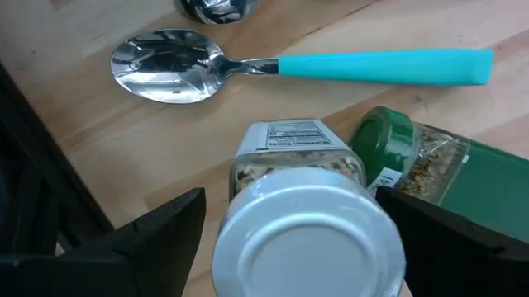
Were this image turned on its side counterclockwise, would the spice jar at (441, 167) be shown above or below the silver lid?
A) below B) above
B) above
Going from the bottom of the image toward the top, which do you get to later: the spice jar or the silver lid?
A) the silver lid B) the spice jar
B) the spice jar
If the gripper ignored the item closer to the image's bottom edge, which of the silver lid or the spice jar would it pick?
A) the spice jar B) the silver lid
A) the spice jar
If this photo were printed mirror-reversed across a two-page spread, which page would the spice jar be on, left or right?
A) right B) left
B) left
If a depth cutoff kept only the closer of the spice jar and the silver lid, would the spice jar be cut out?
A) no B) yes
B) yes
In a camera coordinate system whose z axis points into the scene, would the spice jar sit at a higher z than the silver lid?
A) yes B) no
A) yes
